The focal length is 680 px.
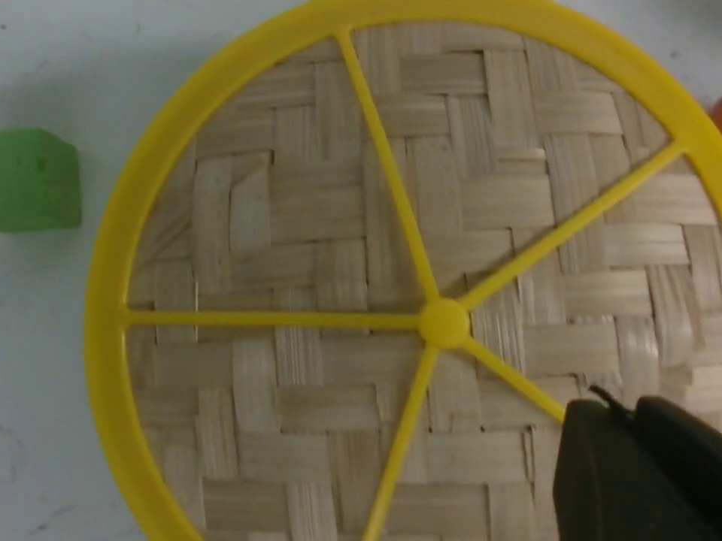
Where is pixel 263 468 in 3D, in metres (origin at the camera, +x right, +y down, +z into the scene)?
(-0.029, 0.060, 0.204)

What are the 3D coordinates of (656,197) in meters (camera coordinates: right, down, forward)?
(0.092, -0.023, 0.214)

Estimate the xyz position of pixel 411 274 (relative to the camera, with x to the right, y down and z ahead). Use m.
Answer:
(0.015, 0.001, 0.207)

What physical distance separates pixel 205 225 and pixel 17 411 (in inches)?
6.09

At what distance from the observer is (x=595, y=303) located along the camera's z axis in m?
0.21

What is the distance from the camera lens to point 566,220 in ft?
0.69

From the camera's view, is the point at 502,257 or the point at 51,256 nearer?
the point at 502,257

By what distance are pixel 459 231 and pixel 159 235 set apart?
0.319 ft

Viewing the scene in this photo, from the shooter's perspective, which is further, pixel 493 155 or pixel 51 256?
pixel 51 256

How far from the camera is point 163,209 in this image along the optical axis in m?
0.22

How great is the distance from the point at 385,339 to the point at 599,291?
6.7 centimetres

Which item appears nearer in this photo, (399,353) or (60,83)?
(399,353)

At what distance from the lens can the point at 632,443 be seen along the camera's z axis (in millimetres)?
99

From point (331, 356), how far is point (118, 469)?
3.09 inches

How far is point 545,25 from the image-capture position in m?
0.22

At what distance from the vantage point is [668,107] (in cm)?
21.9

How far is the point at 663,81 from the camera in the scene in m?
0.22

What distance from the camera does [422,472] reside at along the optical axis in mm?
201

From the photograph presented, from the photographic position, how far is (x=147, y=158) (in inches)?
8.92

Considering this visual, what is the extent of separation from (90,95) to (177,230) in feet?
0.45
